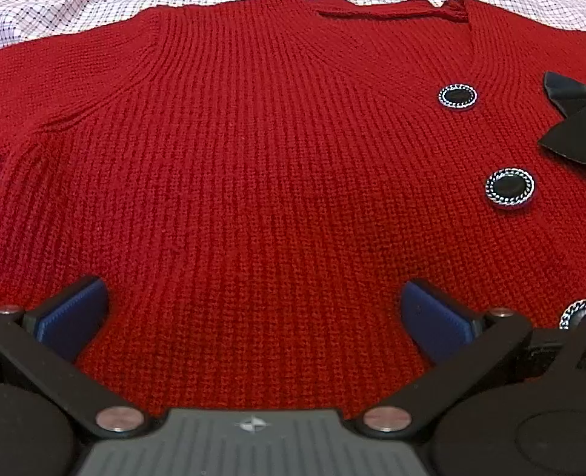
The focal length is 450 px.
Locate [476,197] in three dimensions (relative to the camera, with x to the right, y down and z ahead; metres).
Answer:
(0.075, -0.015, 0.174)

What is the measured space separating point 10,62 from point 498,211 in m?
0.317

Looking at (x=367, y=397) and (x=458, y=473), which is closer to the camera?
(x=458, y=473)

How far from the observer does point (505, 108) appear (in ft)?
0.708

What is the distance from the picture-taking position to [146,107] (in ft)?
0.715

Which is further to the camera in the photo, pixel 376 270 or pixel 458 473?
pixel 376 270

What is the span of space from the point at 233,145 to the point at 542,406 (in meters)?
0.164

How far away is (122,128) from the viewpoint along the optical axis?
204mm

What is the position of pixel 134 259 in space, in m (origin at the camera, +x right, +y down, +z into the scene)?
(-0.056, 0.008, 0.154)

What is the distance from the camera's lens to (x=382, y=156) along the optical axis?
0.192 metres

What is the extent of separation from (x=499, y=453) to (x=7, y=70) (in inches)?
13.08

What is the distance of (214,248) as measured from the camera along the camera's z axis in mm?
158

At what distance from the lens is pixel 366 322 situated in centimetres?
13.9

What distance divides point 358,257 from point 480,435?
0.331 ft

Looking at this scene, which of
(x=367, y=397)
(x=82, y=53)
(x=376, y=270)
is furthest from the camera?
(x=82, y=53)

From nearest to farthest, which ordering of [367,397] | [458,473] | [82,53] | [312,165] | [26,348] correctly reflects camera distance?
[458,473], [26,348], [367,397], [312,165], [82,53]

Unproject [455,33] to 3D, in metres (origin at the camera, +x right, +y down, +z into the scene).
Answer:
(0.123, -0.147, 0.296)

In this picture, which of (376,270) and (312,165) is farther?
(312,165)

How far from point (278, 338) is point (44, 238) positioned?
3.83 inches

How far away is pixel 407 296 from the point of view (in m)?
0.136

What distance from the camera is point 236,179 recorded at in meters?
0.183

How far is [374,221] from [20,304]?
131mm

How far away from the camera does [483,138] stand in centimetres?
20.0
